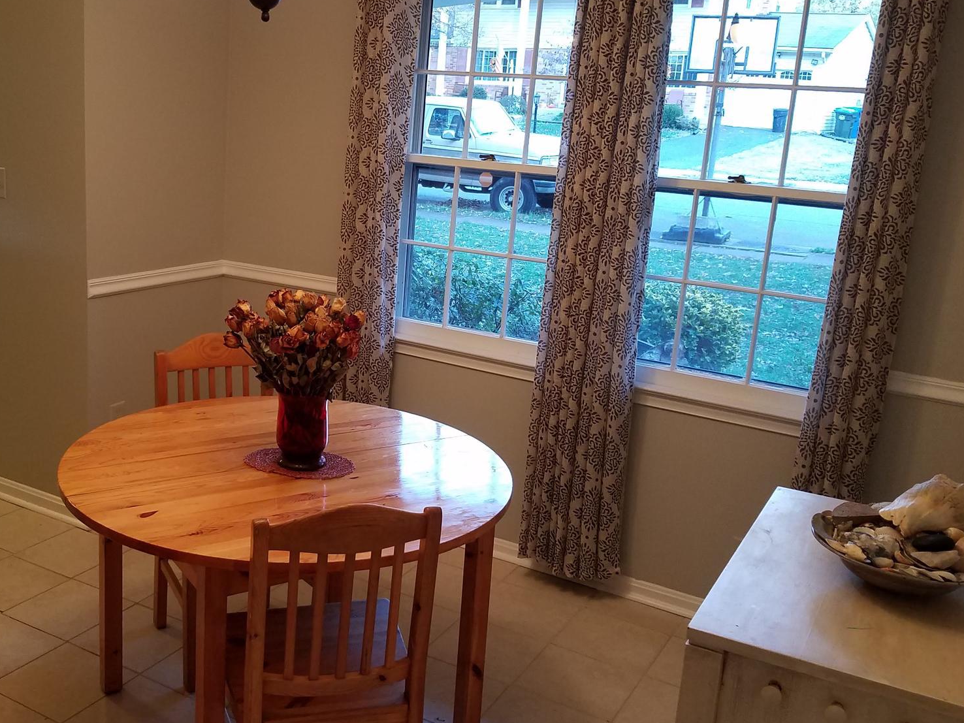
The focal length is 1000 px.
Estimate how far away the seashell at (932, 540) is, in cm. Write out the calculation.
Edge pixels: (907, 541), (956, 541)
Physical span ≈ 8.4 cm
Span in pixels = 956 − 907 = 49 px
Depth = focal length × physical span / span in pixels = 1000 × 8.4 / 49 = 171.4 cm
